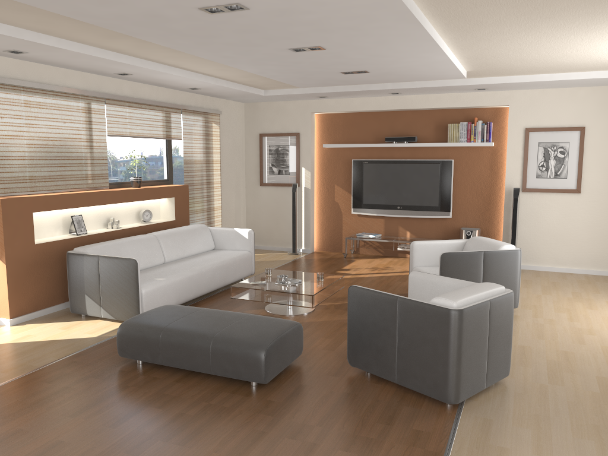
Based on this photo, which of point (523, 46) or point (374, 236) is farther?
point (374, 236)

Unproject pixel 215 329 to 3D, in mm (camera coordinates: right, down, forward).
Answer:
(-642, 732, 3809)

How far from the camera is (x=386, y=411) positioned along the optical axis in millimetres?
3292

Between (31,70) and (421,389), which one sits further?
(31,70)

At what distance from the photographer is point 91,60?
5109mm

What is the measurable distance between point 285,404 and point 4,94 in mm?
3888

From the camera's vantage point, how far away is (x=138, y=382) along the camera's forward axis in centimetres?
372

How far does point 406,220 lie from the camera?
27.5 feet

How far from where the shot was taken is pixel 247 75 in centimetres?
650

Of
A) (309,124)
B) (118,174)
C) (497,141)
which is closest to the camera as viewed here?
(118,174)

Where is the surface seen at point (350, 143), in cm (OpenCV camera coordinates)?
(75, -137, 859)

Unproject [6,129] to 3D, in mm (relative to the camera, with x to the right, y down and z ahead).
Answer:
(-2793, -927, 4940)

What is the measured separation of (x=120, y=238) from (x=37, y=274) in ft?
3.88

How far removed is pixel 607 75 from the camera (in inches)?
243

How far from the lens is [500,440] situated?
9.69 feet

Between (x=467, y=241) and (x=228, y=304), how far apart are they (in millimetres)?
2752

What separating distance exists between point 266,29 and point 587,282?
527 centimetres

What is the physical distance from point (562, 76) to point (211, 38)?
4443 mm

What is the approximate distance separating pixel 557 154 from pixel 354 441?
18.8 feet

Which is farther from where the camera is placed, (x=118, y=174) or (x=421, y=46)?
(x=118, y=174)

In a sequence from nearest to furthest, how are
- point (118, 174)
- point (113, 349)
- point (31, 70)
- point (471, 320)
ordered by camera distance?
1. point (471, 320)
2. point (113, 349)
3. point (31, 70)
4. point (118, 174)

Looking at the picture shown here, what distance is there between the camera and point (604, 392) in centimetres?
357

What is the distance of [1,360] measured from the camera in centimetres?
413
